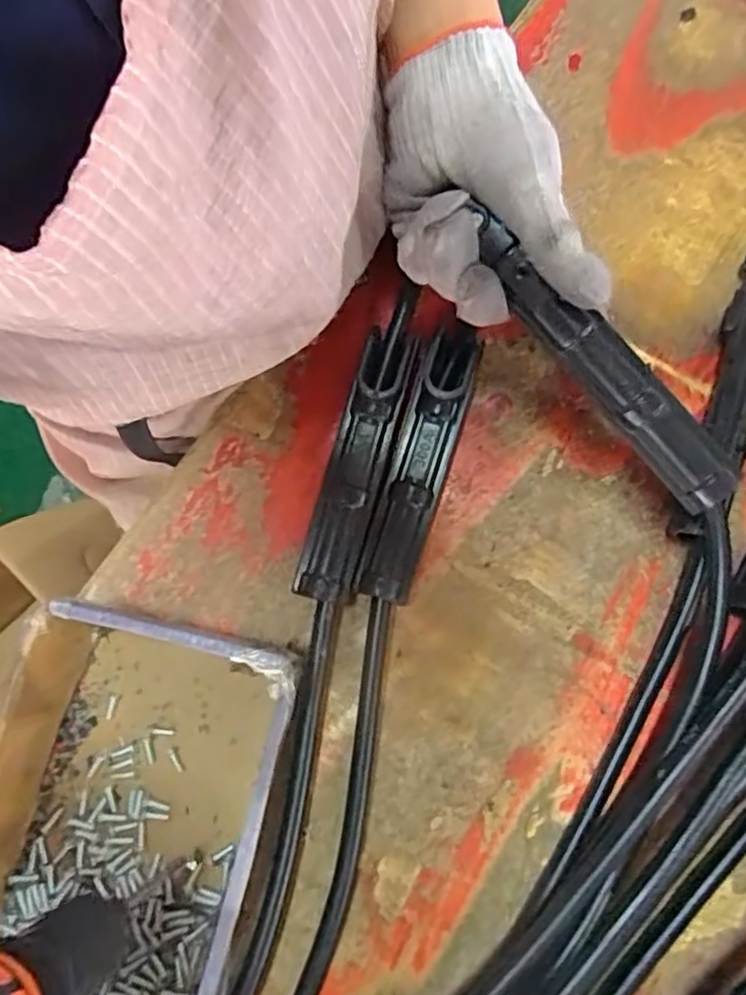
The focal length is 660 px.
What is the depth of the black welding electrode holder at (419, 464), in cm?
36.9
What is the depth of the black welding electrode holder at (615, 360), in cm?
32.1
